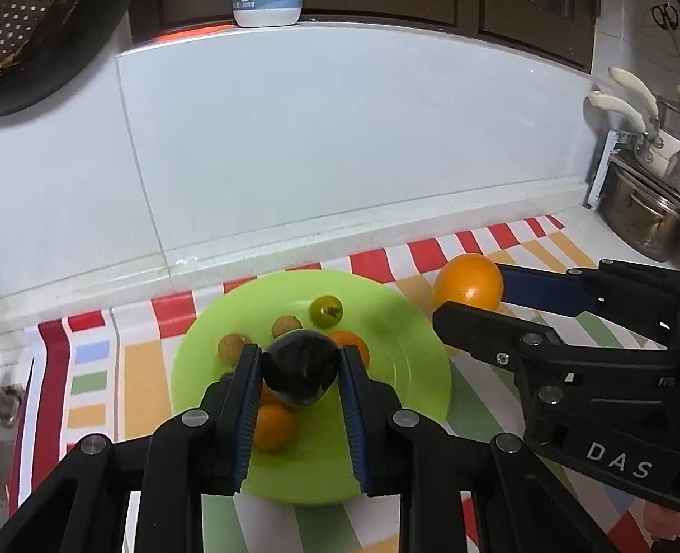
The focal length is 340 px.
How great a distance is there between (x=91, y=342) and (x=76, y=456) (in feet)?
0.956

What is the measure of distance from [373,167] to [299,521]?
0.314 m

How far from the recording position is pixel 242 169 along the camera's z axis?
278 mm

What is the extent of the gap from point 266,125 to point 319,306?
161 millimetres

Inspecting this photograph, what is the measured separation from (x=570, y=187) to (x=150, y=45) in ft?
2.103

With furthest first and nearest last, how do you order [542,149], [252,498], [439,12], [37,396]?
[542,149] > [439,12] > [37,396] > [252,498]

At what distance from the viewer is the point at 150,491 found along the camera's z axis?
1.88 inches

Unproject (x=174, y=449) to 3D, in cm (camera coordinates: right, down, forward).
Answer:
(-3.4, 3.8, 6.1)

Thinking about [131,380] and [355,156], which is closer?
[131,380]

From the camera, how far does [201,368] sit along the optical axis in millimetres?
253

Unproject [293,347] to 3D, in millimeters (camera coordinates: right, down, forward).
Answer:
(-15, 23, 110)

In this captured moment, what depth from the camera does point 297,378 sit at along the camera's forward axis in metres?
0.106

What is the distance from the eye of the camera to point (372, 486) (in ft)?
0.219

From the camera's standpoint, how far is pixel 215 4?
22.3 cm

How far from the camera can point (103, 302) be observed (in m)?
0.274

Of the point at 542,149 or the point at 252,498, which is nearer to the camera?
the point at 252,498

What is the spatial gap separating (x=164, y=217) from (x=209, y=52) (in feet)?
0.485

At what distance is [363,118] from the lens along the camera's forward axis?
294 mm

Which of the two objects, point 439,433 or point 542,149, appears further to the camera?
point 542,149

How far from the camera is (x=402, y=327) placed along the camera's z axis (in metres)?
0.297

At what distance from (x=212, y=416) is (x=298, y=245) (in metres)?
0.272

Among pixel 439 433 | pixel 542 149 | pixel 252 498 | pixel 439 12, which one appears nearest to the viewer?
pixel 439 433

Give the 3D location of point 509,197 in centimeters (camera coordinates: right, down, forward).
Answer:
(24.5, -10.9, 44.0)
